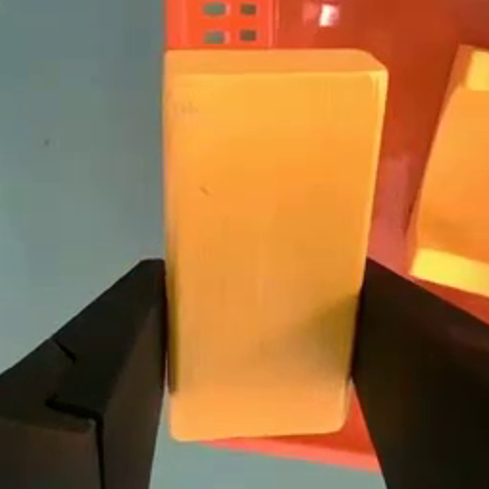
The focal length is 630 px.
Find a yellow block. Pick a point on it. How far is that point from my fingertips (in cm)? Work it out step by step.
Where the fingertips would meet: at (271, 297), depth: about 10.9 cm
Yellow block: at (272, 112), depth: about 8.1 cm
Forward = object depth - fingertip depth = 8.1 - 10.9 = -2.8 cm
Right of the fingertips: about -0.3 cm
Down from the fingertips: about -2.8 cm
Total distance = sqrt(forward^2 + right^2 + down^2) = sqrt((-2.8)^2 + (-0.3)^2 + (-2.8)^2) = 4.0 cm
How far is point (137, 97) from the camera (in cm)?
20.2
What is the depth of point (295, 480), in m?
0.223
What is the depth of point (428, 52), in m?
0.176
